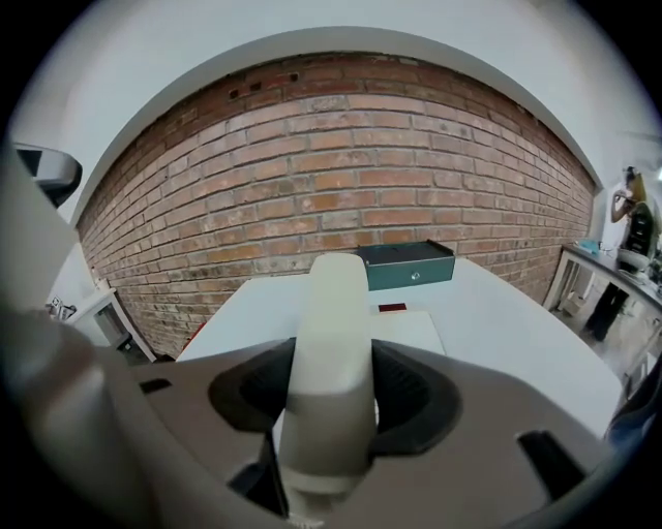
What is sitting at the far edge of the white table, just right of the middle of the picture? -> A dark green box
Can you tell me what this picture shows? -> A wide-angle view from a gripper with a long, rounded off-white object between its dark jaws, facing a white table with a box on it and a brick wall behind.
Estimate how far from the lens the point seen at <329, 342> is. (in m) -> 0.081
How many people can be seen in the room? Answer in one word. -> One
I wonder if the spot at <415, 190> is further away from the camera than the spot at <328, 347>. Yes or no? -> yes
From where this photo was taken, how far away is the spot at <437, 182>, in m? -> 0.409
